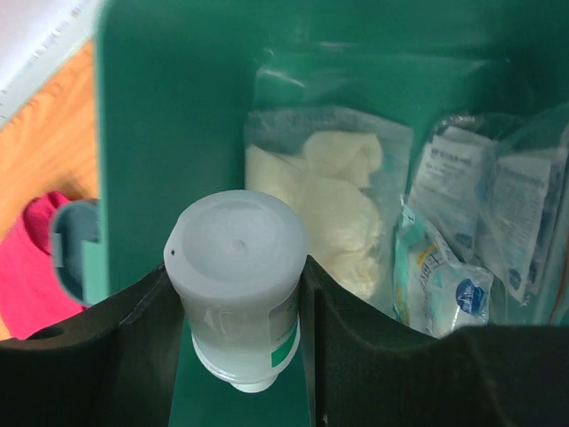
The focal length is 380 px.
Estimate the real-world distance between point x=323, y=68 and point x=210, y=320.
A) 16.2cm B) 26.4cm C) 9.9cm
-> A)
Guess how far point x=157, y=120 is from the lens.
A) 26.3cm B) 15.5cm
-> B)
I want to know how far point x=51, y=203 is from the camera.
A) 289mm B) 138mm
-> A)
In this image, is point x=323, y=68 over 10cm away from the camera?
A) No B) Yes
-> B)
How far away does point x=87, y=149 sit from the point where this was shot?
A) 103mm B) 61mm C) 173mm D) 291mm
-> D)
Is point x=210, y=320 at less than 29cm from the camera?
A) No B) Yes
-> B)
